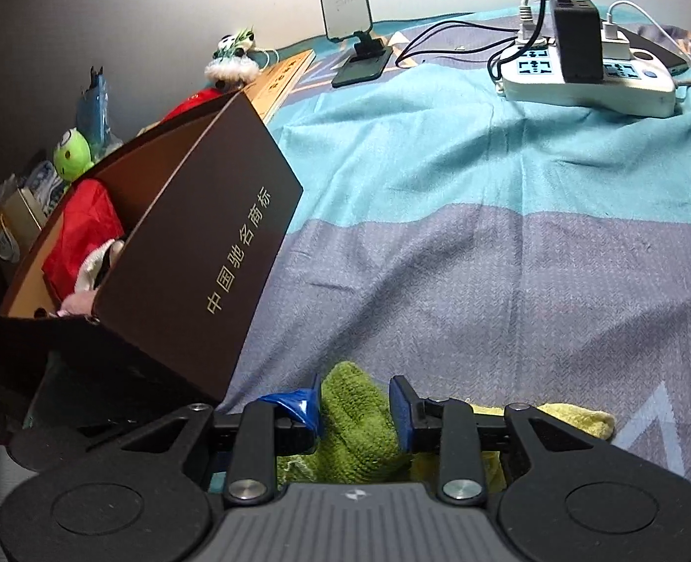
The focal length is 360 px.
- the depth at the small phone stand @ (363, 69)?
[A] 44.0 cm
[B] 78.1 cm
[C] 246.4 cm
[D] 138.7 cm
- [A] 44.0 cm
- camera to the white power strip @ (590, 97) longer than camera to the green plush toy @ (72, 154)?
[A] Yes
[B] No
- [B] No
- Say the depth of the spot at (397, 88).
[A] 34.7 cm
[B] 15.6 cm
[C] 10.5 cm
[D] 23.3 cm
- [A] 34.7 cm
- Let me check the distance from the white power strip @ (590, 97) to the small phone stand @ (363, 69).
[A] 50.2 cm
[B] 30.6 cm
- [B] 30.6 cm
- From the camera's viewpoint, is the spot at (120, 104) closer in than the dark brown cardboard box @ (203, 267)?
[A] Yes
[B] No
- [B] No
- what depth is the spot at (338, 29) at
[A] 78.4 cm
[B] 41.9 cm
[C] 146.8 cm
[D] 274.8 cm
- [B] 41.9 cm
